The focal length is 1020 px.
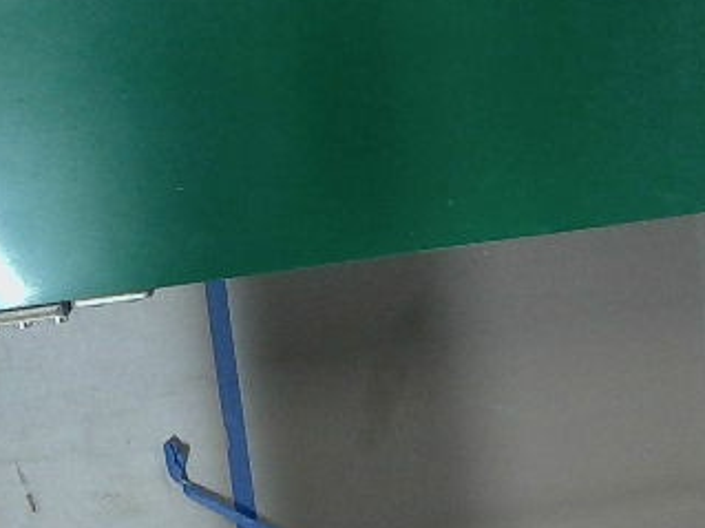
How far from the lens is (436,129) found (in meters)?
0.413

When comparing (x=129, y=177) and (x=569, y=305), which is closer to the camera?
(x=129, y=177)

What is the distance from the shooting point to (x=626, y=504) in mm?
532

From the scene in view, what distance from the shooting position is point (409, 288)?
0.498 meters

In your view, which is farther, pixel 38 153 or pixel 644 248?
pixel 644 248

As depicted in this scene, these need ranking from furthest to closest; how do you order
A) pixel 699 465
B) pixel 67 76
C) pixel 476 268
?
pixel 699 465, pixel 476 268, pixel 67 76

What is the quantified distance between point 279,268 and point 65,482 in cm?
17.0

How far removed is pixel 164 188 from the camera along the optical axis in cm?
40.2

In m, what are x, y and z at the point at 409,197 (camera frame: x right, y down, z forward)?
(0.023, -0.027, 0.415)

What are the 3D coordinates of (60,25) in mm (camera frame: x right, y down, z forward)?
(-114, -93, 387)

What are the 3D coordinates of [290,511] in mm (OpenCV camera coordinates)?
(-31, 121, 510)

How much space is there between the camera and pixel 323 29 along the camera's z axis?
400mm

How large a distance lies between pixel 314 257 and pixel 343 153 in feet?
0.143

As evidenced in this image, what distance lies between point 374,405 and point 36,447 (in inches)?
6.46

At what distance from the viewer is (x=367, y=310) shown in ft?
1.630

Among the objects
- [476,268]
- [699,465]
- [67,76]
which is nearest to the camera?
[67,76]

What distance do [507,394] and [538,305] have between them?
0.152 ft

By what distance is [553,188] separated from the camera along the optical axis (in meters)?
0.423

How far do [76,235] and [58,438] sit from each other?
0.133 metres

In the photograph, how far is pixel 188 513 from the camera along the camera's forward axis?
0.503 metres

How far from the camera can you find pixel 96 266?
40.3 centimetres

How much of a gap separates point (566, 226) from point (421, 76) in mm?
87
